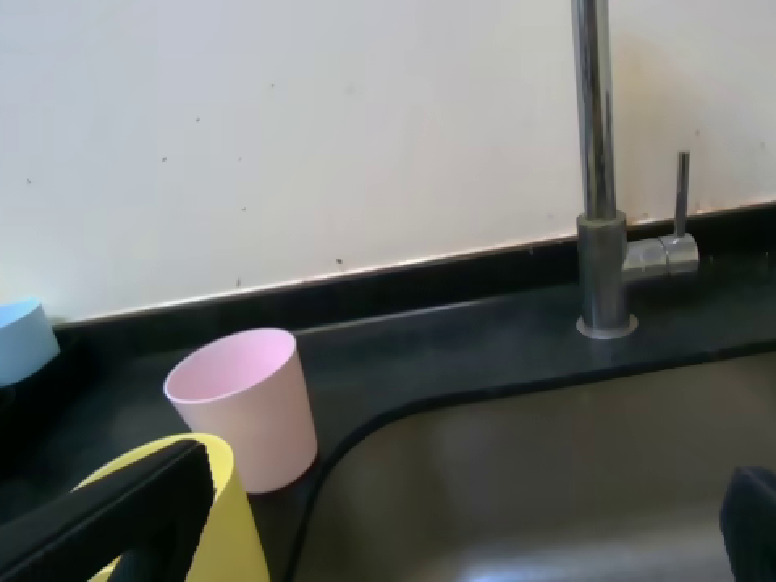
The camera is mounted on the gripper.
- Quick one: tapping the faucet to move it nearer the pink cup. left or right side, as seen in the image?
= right
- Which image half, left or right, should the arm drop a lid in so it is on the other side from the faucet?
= left
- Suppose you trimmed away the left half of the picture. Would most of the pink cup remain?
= no
